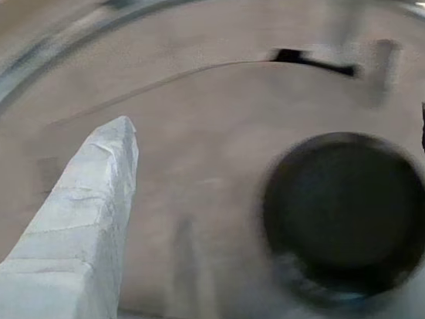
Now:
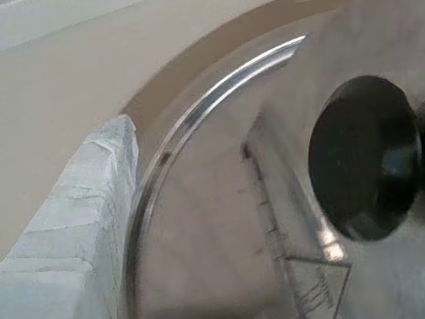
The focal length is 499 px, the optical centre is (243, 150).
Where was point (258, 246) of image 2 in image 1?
hidden
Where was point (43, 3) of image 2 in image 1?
out of view
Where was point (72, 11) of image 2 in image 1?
out of view
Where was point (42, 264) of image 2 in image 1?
on the gripper
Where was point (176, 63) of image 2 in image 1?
out of view
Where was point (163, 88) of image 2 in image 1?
out of view
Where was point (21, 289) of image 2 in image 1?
on the gripper
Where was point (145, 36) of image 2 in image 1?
out of view
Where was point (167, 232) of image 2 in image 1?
out of view
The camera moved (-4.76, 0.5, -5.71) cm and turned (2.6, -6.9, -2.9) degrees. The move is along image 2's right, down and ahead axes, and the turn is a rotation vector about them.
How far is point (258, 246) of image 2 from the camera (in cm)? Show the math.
In image 1: hidden, so can't triangulate
Depth ≈ 21.1 cm
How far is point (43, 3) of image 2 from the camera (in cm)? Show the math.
In image 1: out of view, so can't triangulate
Depth ≈ 28.8 cm
